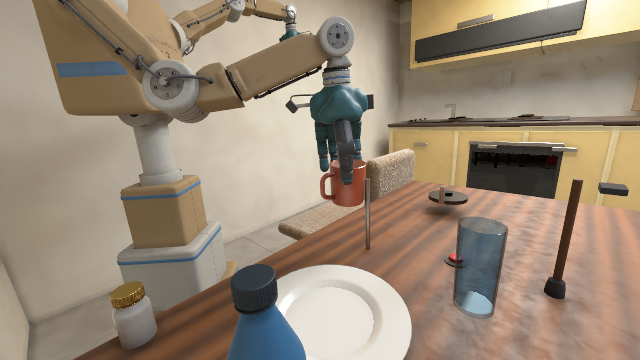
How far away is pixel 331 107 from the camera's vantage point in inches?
19.69

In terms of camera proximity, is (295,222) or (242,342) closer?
(242,342)

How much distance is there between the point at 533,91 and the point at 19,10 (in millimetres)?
4582

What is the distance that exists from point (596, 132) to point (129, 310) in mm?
3379

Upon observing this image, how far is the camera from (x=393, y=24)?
3.876 meters

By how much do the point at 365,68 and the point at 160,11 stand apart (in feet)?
10.237

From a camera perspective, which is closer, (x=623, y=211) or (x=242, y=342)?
(x=242, y=342)

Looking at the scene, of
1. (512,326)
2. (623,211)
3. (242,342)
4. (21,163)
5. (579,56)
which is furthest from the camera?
(579,56)

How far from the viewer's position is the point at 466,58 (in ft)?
9.556

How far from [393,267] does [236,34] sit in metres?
2.277

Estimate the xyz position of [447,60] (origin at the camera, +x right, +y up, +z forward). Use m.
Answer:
(1.554, 1.456, 3.048)

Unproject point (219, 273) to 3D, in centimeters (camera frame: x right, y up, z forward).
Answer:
(-40.2, -37.4, 100.1)

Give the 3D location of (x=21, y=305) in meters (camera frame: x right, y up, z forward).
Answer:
(-1.689, -0.710, 1.416)

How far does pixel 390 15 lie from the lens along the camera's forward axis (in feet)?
12.403

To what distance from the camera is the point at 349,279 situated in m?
0.489

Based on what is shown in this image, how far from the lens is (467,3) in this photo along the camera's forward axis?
2793 mm

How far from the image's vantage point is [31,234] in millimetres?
1407

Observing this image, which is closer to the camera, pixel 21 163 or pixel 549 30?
pixel 21 163

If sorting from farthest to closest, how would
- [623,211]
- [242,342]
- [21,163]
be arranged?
[21,163]
[623,211]
[242,342]

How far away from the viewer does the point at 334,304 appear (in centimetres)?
44.1

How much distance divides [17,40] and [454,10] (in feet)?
12.172

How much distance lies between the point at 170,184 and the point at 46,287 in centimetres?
145.1

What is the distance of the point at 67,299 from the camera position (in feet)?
5.098
